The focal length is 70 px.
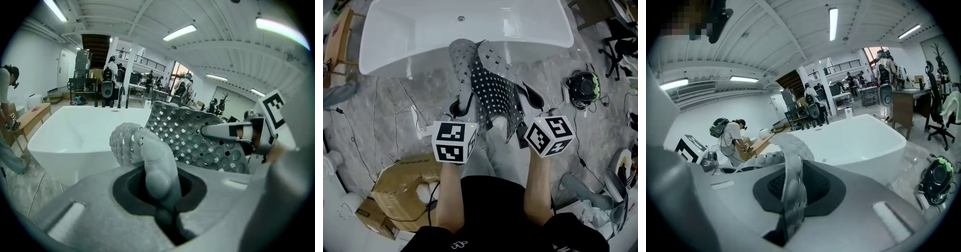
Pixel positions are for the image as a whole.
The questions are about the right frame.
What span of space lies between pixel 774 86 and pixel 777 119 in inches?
86.48

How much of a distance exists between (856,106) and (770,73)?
4.14m

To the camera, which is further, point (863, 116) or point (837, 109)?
point (837, 109)

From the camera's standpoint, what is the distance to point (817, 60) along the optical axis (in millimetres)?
2479

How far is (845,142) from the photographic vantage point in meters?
0.57

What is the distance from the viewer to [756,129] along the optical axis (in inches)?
133.51

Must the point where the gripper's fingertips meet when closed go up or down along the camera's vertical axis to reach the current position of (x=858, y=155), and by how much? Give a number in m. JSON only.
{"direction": "down", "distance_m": 0.153}

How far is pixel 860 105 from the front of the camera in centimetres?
288.2

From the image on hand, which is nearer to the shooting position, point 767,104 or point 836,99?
point 836,99

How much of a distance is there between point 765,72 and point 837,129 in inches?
129.13

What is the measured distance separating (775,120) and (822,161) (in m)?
4.75

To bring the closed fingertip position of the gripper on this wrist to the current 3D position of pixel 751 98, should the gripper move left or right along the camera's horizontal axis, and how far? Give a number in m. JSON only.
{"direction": "left", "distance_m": 2.743}

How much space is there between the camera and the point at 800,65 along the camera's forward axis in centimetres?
275.1

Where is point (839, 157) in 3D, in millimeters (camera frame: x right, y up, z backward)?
(254, -233, -459)

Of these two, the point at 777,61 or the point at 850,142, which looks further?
the point at 777,61

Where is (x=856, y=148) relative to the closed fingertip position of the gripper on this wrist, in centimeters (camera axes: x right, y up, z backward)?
(40.1, -12.6, -35.8)

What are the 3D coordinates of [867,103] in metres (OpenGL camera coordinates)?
(2.730, 0.874, -2.518)

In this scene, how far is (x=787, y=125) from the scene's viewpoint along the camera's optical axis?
387.9cm

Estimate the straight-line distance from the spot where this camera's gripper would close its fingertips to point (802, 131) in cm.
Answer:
105.1

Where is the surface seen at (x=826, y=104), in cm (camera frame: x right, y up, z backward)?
(89.1, 74.6, -271.2)

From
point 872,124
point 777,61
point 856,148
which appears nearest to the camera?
point 856,148

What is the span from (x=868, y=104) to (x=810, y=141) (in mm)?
3386

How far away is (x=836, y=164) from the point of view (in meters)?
0.42

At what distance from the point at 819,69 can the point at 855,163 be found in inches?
132.68

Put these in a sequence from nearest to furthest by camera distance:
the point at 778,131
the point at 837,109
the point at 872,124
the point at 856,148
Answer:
the point at 856,148 < the point at 872,124 < the point at 837,109 < the point at 778,131

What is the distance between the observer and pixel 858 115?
86.18 inches

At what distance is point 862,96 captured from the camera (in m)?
2.52
